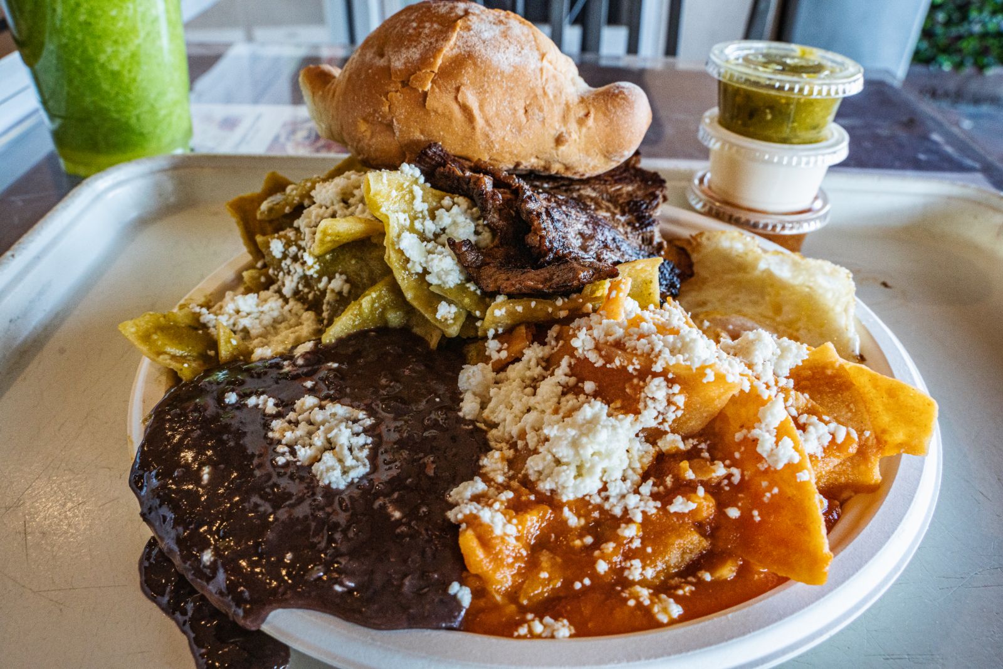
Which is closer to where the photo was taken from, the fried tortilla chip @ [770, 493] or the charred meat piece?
The fried tortilla chip
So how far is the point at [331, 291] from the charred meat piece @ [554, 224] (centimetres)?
8.4 centimetres
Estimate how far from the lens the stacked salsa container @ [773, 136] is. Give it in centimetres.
40.0 centimetres
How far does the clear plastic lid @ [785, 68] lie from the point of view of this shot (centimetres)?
39.8 centimetres
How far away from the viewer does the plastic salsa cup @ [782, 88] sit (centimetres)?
38.2 centimetres
